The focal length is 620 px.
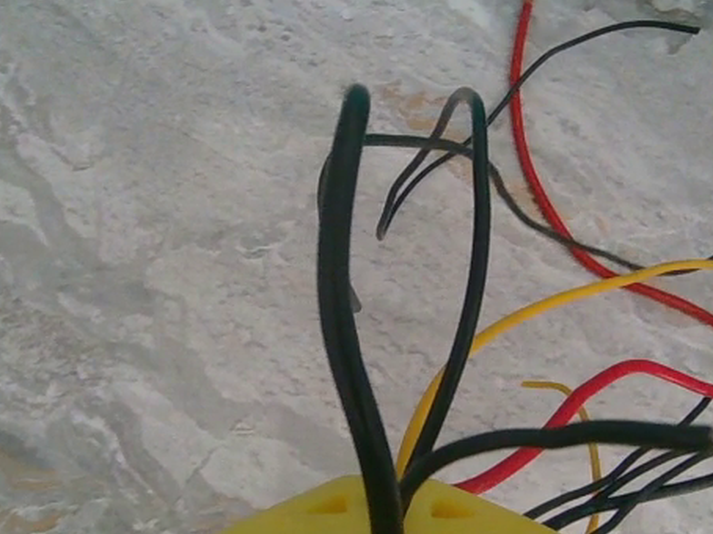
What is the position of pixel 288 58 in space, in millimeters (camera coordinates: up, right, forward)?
(67, -22, 200)

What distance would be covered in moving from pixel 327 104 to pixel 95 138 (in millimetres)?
74

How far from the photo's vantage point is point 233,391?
0.189 m

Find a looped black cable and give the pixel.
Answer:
(341, 300)

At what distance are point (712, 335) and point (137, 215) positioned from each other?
18.5 cm

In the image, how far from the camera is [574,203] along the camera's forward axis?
19.4 cm

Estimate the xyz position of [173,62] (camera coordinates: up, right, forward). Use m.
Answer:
(0.065, -0.058, 0.200)

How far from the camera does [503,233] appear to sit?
193 mm

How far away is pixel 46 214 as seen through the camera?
0.643 feet

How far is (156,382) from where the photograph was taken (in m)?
0.190

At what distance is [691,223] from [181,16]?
0.177 m

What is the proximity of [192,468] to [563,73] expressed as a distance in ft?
0.560

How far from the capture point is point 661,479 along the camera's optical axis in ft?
0.605

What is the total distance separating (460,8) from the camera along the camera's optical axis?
0.658 ft

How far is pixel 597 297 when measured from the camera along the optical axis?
0.625 ft

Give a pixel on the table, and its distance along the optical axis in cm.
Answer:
[76,220], 19.6 cm
